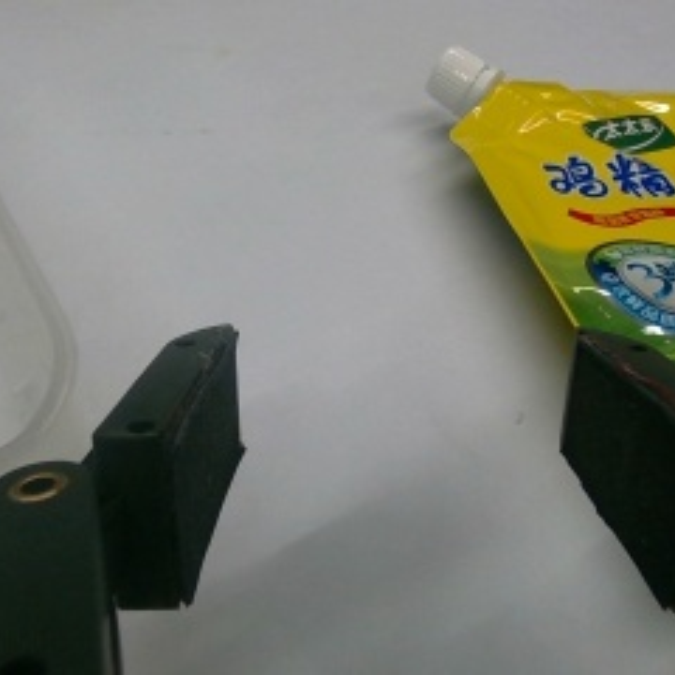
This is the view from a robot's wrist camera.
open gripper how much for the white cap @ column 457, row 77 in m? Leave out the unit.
0.021
